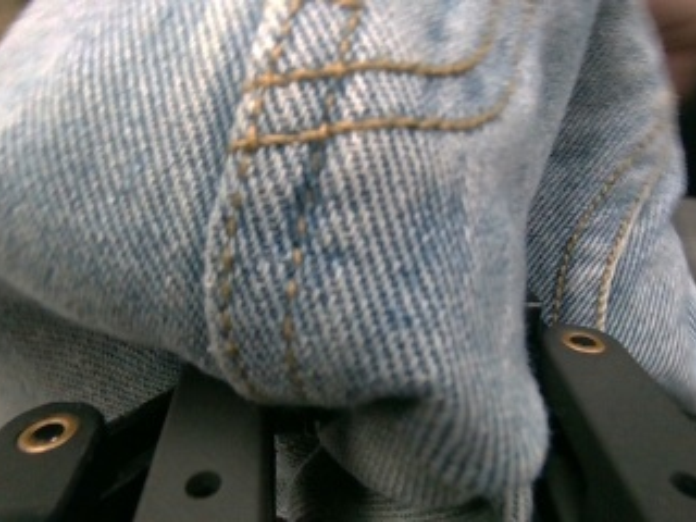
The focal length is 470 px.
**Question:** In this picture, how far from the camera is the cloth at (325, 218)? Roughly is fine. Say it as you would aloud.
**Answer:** fifty-six millimetres

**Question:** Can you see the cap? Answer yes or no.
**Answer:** no

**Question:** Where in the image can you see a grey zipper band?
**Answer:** grey zipper band not visible

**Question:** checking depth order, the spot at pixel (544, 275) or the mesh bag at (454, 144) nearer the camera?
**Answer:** not visible

